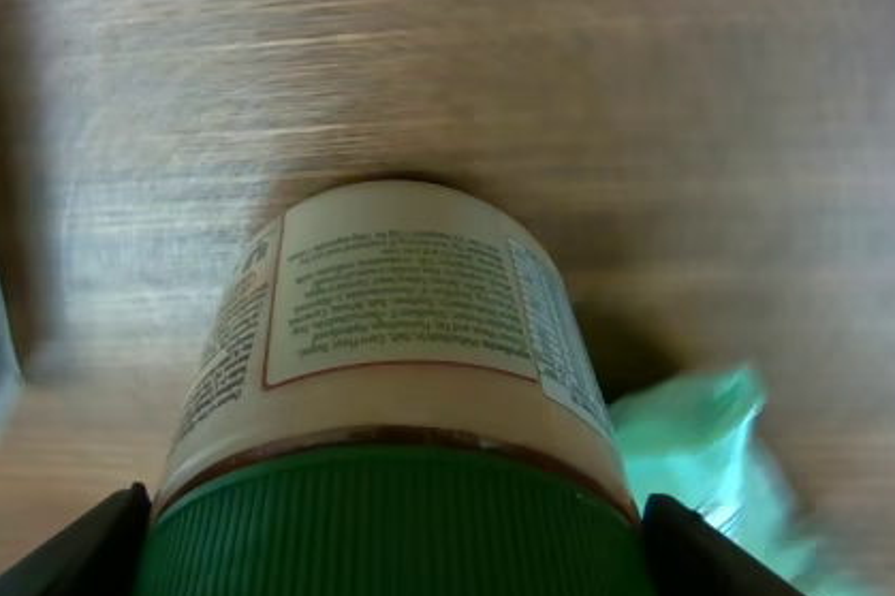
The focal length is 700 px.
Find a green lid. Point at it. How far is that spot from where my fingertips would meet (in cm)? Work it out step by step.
Where the fingertips would meet: at (398, 527), depth ≈ 9.5 cm
Green lid: at (351, 552), depth ≈ 6.0 cm
Forward = object depth - fingertip depth = 6.0 - 9.5 = -3.5 cm
Right of the fingertips ≈ -0.4 cm
Down from the fingertips ≈ -1.0 cm
Straight-line distance = √(forward² + right² + down²) = √((-3.5)² + (-0.4)² + (-1.0)²) = 3.7 cm
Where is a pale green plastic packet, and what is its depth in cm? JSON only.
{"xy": [693, 453], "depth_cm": 12.2}
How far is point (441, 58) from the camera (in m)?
0.11
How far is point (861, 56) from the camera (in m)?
0.10
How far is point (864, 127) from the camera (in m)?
0.11
